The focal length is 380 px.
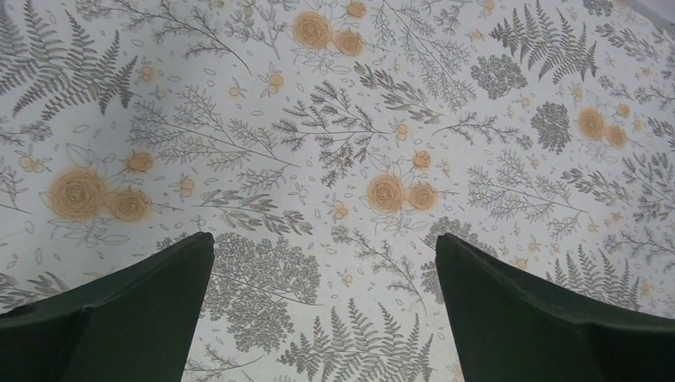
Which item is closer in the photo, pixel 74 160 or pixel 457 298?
pixel 457 298

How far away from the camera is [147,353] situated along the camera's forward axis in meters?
0.096

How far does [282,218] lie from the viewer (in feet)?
1.188

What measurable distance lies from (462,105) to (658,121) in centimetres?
29.3

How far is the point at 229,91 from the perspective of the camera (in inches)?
14.16

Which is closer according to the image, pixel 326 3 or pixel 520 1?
pixel 326 3

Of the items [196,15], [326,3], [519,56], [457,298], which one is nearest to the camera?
[457,298]

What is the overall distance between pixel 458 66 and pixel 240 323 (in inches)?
13.94

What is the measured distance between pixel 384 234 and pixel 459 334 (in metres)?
0.262

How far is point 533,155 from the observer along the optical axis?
44.7 cm

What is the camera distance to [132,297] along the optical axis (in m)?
0.089

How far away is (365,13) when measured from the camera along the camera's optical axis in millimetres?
406

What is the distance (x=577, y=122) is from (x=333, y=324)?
1.248 ft

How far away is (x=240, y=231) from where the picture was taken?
351mm

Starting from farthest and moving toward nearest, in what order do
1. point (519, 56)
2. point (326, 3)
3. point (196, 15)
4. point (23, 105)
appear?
point (519, 56) → point (326, 3) → point (196, 15) → point (23, 105)

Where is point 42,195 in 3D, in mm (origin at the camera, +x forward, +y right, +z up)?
(311, -247, -4)

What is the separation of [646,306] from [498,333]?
1.691 ft

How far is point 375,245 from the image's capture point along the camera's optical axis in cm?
38.5

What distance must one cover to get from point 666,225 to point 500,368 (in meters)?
0.549

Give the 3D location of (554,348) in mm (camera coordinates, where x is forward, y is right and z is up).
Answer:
(73, 42, -30)

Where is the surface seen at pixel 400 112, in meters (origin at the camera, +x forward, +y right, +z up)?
(0.406, 0.066, 0.084)

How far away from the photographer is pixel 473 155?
1.394 feet

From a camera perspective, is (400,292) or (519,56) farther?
(519,56)
